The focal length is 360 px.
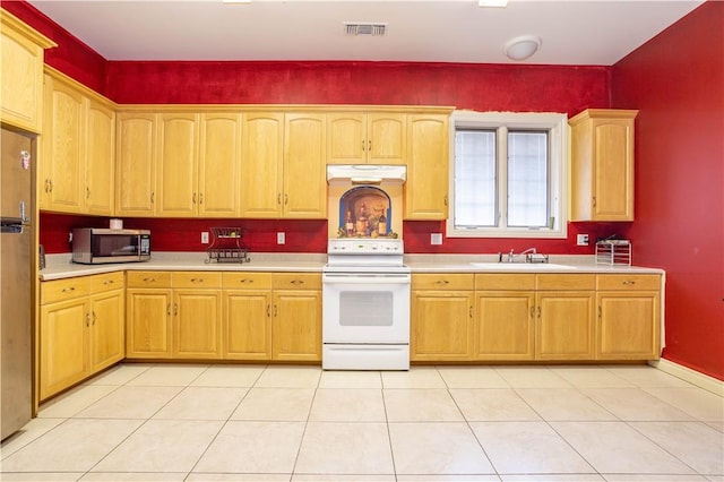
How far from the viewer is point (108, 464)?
1849 millimetres

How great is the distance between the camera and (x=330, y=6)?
2951mm

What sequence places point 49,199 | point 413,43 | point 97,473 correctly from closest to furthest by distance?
1. point 97,473
2. point 49,199
3. point 413,43

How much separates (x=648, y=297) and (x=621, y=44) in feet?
7.90

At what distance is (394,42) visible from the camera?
3.45 meters

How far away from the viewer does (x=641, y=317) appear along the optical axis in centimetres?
323

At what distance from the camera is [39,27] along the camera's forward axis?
2982mm

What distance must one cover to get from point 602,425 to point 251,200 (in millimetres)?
3238

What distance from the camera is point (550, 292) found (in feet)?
10.6

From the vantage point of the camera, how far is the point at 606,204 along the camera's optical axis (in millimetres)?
3537

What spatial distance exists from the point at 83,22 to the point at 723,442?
218 inches

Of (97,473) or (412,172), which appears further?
(412,172)

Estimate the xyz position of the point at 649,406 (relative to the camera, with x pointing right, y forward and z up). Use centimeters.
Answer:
(200, 251, -115)

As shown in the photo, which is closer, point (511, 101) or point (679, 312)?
point (679, 312)

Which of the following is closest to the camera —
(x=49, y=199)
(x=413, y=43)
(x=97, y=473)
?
(x=97, y=473)

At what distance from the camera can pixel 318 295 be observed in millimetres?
3223

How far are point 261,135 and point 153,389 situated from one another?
2.36 metres

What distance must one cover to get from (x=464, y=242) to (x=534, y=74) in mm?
1968

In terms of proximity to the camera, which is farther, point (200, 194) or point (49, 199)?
point (200, 194)

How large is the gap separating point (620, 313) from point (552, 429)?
1.61 metres

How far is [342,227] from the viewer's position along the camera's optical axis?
3.77 meters

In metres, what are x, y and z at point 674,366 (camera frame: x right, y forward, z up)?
(2.67, 3.09, -1.07)

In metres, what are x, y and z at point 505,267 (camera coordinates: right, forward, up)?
(1.31, 3.32, -0.24)
